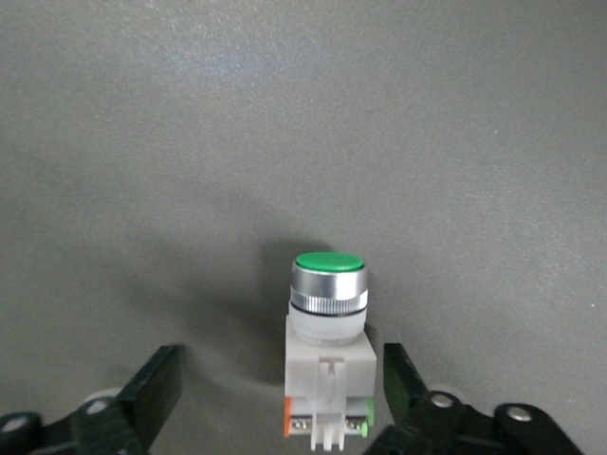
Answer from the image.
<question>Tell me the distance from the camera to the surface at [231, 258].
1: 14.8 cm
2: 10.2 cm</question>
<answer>1</answer>
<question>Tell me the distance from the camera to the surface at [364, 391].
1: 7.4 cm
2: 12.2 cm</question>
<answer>2</answer>
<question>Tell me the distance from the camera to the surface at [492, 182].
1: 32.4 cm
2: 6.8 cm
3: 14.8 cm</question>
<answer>3</answer>
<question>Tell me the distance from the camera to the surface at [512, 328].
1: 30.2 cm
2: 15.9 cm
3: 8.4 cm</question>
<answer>2</answer>
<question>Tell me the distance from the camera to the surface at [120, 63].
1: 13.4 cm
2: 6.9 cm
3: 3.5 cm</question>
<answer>1</answer>
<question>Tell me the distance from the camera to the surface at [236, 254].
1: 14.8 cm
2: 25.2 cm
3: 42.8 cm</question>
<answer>1</answer>
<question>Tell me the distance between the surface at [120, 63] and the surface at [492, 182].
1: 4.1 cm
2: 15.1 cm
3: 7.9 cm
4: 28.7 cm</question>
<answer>2</answer>
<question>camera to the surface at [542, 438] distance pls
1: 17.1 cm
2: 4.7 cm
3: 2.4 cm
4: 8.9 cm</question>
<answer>4</answer>
